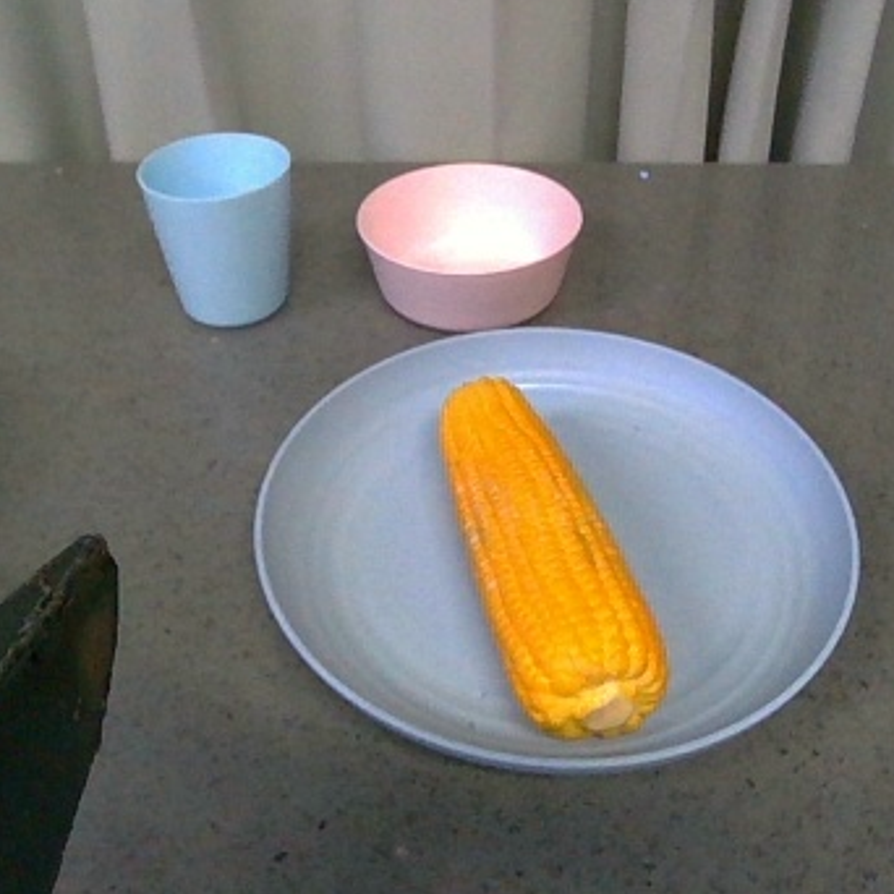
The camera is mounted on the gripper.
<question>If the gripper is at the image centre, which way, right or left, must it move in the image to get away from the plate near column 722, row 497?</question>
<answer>left</answer>
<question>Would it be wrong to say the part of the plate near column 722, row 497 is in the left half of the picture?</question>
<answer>yes</answer>
